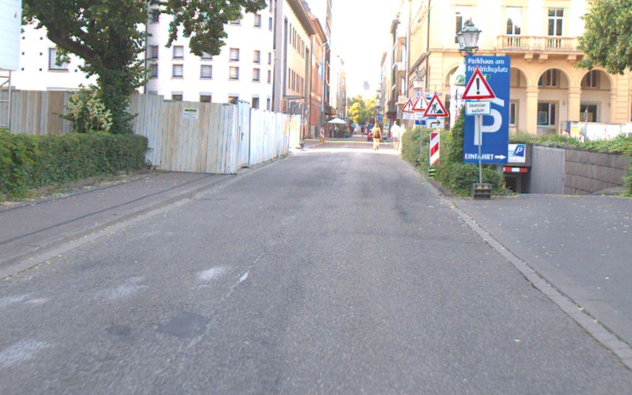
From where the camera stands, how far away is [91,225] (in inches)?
557

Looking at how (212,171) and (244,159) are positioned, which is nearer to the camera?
(212,171)

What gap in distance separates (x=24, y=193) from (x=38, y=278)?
8.07 meters

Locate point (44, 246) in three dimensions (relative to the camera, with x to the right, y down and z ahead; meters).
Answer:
(-3.27, 0.56, 11.77)

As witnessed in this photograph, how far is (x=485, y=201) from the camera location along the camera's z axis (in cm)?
2128

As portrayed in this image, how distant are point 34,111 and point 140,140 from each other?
3974mm

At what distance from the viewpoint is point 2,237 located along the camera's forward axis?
41.2 feet

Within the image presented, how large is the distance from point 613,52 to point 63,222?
86.2 ft

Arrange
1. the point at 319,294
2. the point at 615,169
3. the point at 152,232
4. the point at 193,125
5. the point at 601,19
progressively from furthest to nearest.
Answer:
the point at 601,19
the point at 193,125
the point at 615,169
the point at 152,232
the point at 319,294

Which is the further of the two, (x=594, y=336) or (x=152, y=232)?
(x=152, y=232)

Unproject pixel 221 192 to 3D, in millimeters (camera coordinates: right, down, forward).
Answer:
(-2316, -118, 23608)

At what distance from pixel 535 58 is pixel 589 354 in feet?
222

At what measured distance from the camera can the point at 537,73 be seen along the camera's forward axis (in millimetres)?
72392

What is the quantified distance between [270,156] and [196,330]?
3358 cm

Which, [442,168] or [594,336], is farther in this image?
[442,168]

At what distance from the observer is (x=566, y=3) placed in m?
71.9

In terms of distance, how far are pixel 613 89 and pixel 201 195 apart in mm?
56648

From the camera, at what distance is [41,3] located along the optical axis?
2538 centimetres

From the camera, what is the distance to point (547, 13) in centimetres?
7216

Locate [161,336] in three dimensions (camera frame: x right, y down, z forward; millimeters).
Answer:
(-1143, 979, 7265)

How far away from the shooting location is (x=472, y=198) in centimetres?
2238

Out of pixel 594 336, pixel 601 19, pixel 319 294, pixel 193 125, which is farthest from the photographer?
pixel 601 19

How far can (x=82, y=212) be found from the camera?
52.5 ft
